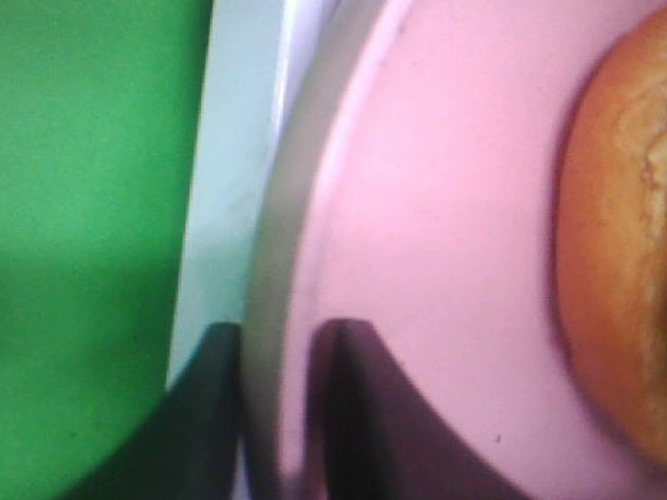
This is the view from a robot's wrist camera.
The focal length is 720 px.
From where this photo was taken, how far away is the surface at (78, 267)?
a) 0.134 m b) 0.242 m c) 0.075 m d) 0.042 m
a
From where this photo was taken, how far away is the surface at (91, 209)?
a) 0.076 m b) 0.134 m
b
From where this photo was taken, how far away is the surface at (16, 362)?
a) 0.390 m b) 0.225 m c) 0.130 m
c
